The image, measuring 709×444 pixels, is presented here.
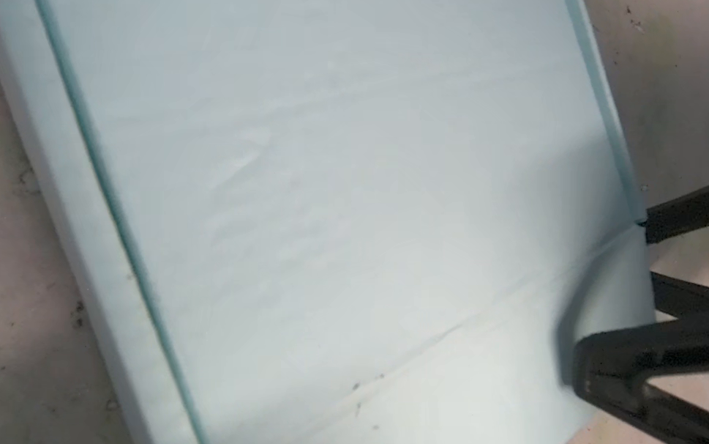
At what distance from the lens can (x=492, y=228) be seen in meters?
0.13

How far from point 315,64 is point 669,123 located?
243 mm

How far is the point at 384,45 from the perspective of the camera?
4.68 inches

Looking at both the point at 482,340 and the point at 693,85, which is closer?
the point at 482,340

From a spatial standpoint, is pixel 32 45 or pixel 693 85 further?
pixel 693 85

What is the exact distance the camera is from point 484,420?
0.373ft

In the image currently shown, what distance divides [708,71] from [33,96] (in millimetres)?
357

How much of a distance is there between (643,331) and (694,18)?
27.3 centimetres

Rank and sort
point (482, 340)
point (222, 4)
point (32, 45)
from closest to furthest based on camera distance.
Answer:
point (32, 45), point (222, 4), point (482, 340)

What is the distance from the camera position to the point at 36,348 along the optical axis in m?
0.10

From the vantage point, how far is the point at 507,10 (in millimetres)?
146

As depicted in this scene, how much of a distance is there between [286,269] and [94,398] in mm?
53

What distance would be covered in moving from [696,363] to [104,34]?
0.13 meters

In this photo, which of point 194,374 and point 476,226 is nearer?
point 194,374

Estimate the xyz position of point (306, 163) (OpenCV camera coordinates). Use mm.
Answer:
(-10, -10, 101)

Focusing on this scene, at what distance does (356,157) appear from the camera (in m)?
0.11

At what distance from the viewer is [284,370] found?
8.9 cm

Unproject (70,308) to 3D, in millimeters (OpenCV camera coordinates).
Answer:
(-63, 18, 103)

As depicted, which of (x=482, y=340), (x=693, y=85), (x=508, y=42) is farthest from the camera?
(x=693, y=85)

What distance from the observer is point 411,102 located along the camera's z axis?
12.0 centimetres

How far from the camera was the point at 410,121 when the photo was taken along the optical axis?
119 millimetres

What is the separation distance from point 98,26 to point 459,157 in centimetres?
8.2

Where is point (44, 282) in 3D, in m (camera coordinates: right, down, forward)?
(-0.068, 0.012, 0.101)
